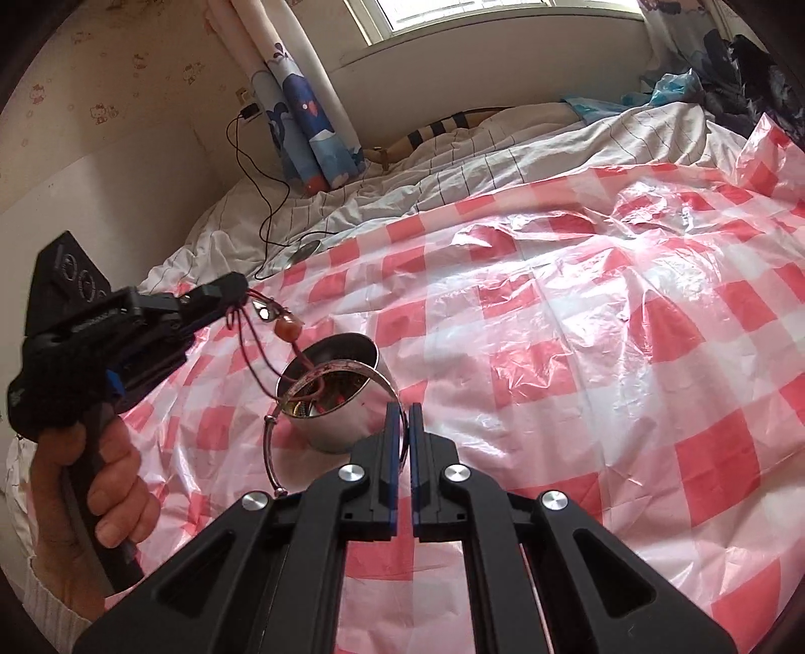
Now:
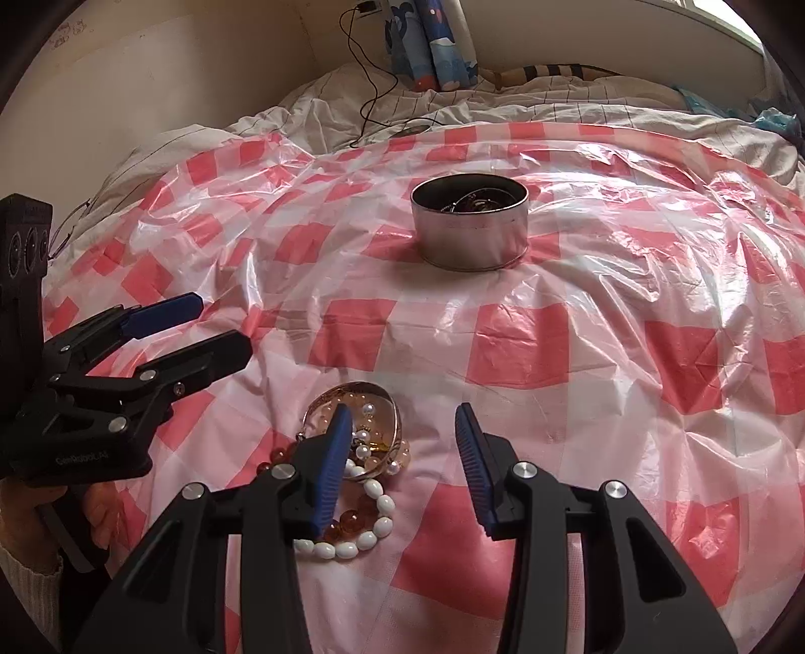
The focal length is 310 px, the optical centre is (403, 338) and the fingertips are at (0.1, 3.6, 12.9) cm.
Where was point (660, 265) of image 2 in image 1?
[529, 408]
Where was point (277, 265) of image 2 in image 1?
[201, 452]
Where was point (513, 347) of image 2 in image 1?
[374, 544]
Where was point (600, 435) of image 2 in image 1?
[439, 627]
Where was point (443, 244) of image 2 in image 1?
[313, 437]
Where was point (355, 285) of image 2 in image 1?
[255, 480]
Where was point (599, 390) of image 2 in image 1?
[435, 589]
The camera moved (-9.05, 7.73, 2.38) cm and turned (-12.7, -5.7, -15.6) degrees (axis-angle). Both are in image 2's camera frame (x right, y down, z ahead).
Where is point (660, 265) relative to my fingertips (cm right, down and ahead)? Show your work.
Match in image 1: (529, 408)
Lens distortion: too large to triangulate
Depth by eye: about 15.7 cm
Right of the camera: about 18.0 cm
Down from the camera: about -5.1 cm
From the fingertips = (right, down, depth) - fingertips = (18.0, -5.1, 15.7) - (0.1, 3.6, 12.9) = (17.9, -8.7, 2.8) cm
Between the fingers? no
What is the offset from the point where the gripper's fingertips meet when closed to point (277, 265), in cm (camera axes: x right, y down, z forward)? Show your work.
Match in image 1: (201, 452)
Lens distortion: too large to triangulate
Depth by eye: about 29.9 cm
Right of the camera: about -13.2 cm
Down from the camera: about -7.6 cm
From the fingertips = (right, down, depth) - fingertips = (-13.2, -7.6, 29.9) - (0.1, 3.6, 12.9) = (-13.3, -11.2, 17.0) cm
Between the fingers? no
